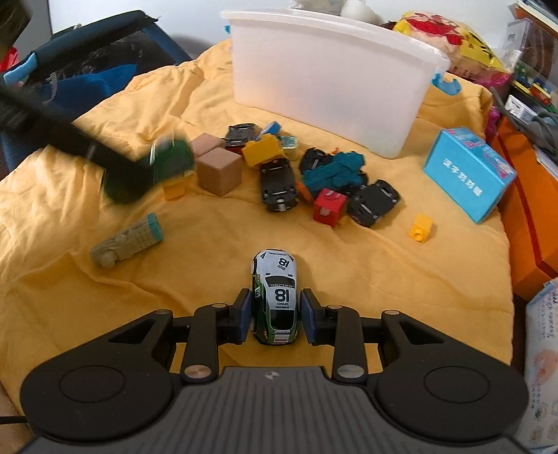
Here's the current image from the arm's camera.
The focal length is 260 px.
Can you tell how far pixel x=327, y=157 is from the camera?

22.4 cm

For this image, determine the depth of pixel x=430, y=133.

31.7 cm

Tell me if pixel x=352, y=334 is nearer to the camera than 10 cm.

Yes

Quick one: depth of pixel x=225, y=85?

35.6 cm

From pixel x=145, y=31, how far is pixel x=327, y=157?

74.0 cm

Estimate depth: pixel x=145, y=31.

51.5 cm

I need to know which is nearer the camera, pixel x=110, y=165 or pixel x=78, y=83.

Pixel x=110, y=165

